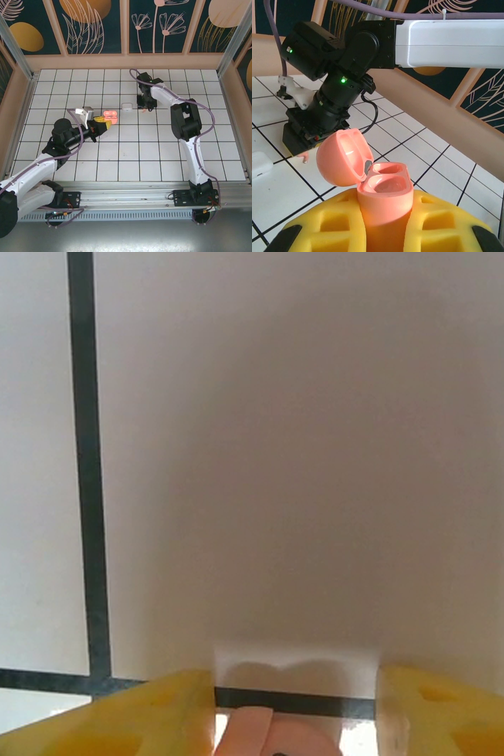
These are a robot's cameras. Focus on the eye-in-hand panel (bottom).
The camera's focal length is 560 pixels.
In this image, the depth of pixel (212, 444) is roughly 3.4 inches.
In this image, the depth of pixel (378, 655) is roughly 3.6 inches.
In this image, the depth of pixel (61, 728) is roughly 2.9 inches.
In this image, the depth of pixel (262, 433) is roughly 3.3 inches.
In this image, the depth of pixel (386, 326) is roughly 3.1 inches.
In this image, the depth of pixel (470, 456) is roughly 3.2 inches.
